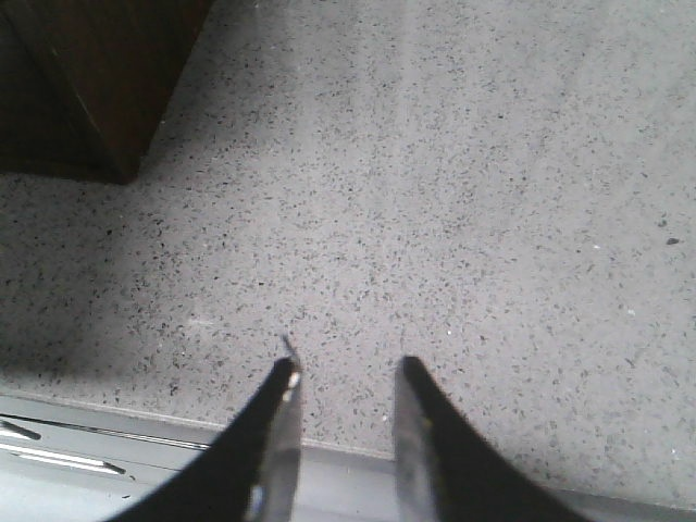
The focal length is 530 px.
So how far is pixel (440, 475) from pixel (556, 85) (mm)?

330

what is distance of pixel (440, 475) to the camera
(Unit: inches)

2.8

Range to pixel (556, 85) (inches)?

13.7

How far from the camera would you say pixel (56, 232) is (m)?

0.292

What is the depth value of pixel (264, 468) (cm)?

7.5

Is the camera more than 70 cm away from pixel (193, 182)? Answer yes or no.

No.

